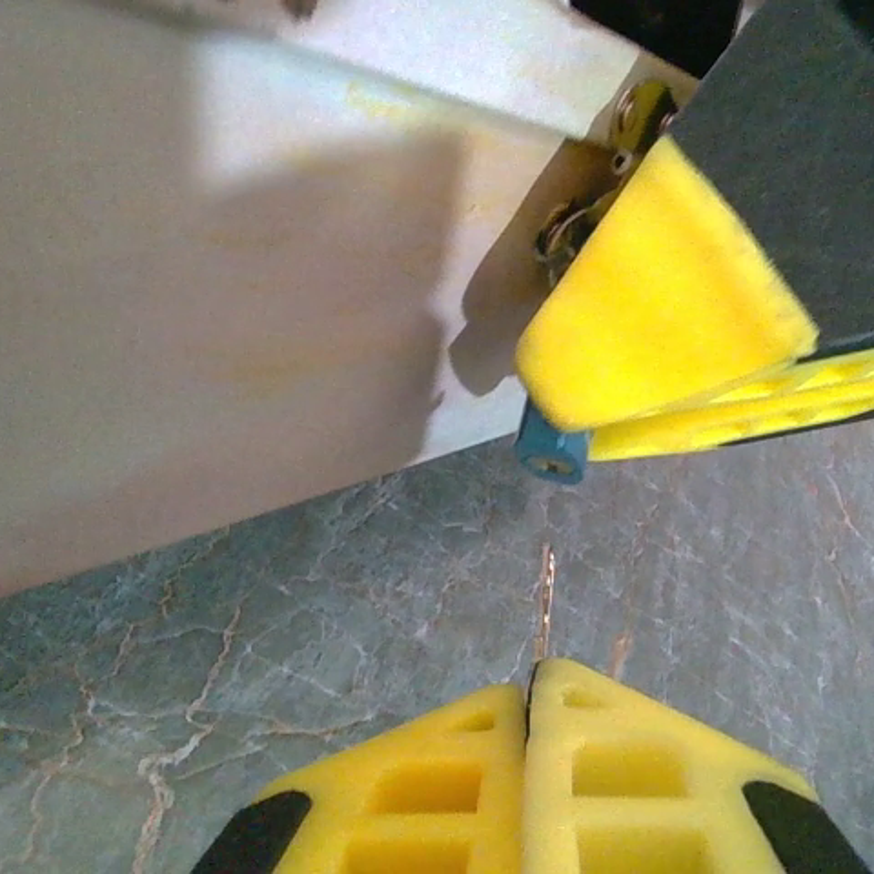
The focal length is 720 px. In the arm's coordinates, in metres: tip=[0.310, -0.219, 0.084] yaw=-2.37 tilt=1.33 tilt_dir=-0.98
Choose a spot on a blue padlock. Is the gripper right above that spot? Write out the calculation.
Blue padlock: pixel (550, 450)
Where the gripper would land: (310, 852)
Gap right in the picture ≈ -0.004 m
Gap up in the picture ≈ 0.033 m
Picture right, in the arm's axes = (cos(yaw), sin(yaw)) = (cos(-2.37), sin(-2.37)) = (-0.717, -0.697)
Picture up, in the arm's axes = (-sin(yaw), cos(yaw)) = (0.697, -0.717)
Move = gap right × picture right + gap up × picture up = -0.004 × (-0.717, -0.697) + 0.033 × (0.697, -0.717) = (0.026, -0.021) m
New position = tip + move = (0.310, -0.219) + (0.026, -0.021) = (0.336, -0.240) m
Distance to move = √(0.026² + (-0.021)²) = 0.033 m
Lined up (within 0.02 m)? 0.033 ≥ 0.02, so no
